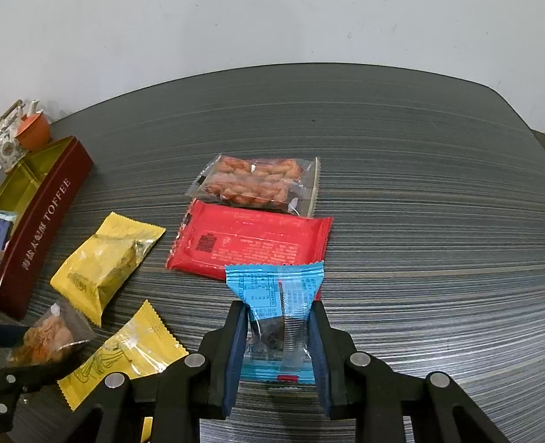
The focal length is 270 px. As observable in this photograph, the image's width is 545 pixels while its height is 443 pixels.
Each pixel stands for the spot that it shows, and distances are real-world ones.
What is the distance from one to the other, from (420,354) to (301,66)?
0.423m

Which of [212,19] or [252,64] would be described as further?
[252,64]

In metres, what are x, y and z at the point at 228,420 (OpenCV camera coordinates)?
(-0.029, 0.123, 0.134)

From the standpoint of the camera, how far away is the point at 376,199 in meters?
0.216

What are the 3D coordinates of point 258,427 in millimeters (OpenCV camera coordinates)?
(-9, 126, 130)

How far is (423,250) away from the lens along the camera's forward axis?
18.4cm

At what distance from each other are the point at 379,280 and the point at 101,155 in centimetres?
37.5

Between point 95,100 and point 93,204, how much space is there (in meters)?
0.370

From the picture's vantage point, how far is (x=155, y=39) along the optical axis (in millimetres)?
363

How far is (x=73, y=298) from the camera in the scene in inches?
6.50

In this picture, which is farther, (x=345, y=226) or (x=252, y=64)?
(x=252, y=64)

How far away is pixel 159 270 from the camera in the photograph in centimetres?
19.8

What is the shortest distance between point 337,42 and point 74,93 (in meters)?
0.548

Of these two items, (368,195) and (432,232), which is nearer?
(432,232)

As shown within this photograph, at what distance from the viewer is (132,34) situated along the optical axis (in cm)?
35.0

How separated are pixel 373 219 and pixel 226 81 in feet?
1.070

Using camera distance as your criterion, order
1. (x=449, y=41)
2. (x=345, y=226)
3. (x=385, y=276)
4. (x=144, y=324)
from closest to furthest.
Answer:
(x=144, y=324)
(x=385, y=276)
(x=345, y=226)
(x=449, y=41)

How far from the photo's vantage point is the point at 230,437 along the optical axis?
127 millimetres

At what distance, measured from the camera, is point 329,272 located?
185mm

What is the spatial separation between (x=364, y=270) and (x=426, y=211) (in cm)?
8.3

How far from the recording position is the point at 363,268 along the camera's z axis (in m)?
0.183

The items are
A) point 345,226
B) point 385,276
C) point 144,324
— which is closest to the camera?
point 144,324

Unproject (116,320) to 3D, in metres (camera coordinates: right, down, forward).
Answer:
(-0.123, 0.075, 0.176)
